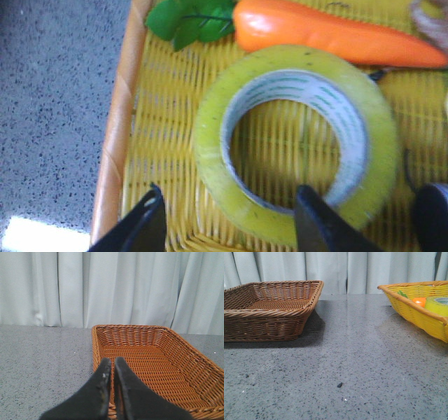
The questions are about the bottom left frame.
depth check: the brown wicker basket at [147, 367] vs point [194, 341], which is farther
Use a full sentence.
Between point [194, 341] and the brown wicker basket at [147, 367], the one that lies farther from the camera is point [194, 341].
What's the depth to the pale curtain at [112, 286]? A rough figure will do. Use a full sentence.
The estimated depth of the pale curtain at [112, 286] from the camera is 61 cm.
Which is further off, point [157, 299] or point [106, 346]? Use a full sentence.
Measured from the camera, the farther of point [157, 299] and point [106, 346] is point [157, 299].
